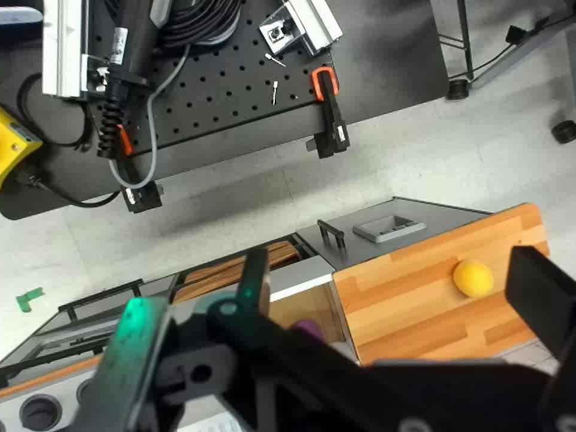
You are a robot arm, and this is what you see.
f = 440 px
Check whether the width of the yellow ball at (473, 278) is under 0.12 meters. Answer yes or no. yes
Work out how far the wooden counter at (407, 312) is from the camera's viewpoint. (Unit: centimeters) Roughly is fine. about 74 centimeters
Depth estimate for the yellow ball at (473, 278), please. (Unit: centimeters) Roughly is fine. about 71 centimeters
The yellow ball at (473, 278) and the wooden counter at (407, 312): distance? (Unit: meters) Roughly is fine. about 0.12 meters
